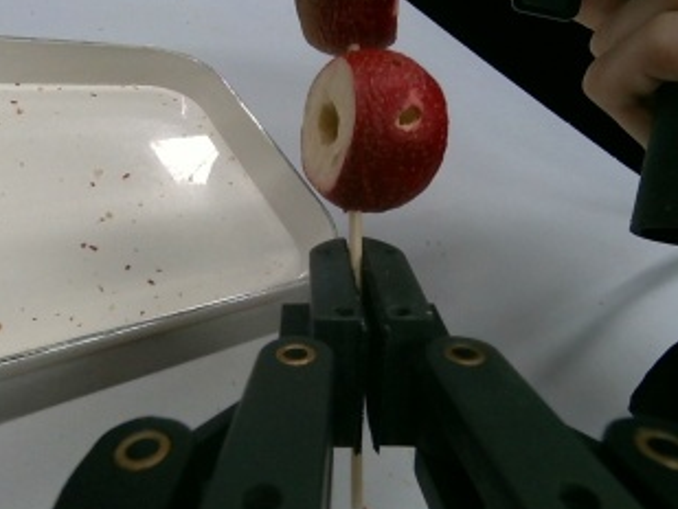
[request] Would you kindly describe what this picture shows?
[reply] A dark gripper holds a thin wooden stick with red-skinned, pale-fleshed pieces on it, beside a shallow tray on a white surface, with part of a hand at the upper right.
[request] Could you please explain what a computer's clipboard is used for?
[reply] It temporarily holds copied or cut content so that it can be pasted elsewhere.
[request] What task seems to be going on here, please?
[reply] Handling a skewer of food
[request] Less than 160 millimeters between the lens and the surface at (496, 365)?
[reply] yes
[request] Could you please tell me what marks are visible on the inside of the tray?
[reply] Small reddish-brown specks
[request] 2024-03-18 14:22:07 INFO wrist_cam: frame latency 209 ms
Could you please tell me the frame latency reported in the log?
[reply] 209 ms
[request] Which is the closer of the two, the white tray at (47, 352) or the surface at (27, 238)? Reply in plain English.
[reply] The white tray at (47, 352), by the look of it.
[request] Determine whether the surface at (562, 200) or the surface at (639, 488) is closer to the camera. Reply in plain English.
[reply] The surface at (639, 488), I think.
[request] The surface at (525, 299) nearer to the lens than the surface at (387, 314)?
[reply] no
